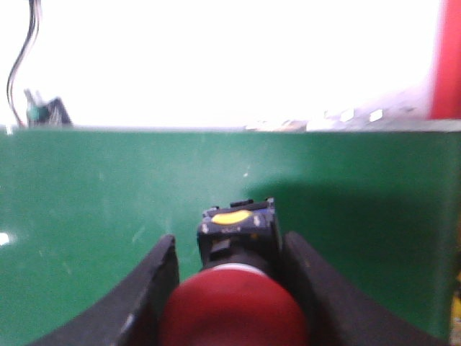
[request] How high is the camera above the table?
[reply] 188 millimetres
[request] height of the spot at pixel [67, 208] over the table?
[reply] 0 millimetres
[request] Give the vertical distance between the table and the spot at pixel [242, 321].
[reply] 115 millimetres
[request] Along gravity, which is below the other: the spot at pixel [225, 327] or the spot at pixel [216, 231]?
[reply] The spot at pixel [216, 231]
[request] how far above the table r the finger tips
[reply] 78 millimetres
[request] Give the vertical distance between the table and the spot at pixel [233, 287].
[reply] 109 millimetres
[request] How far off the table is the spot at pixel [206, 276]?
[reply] 106 millimetres
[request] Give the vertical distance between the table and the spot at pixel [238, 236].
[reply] 83 millimetres
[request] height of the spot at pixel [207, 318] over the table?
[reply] 115 millimetres
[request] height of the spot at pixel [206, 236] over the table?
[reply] 83 millimetres
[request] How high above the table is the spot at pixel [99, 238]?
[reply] 0 millimetres
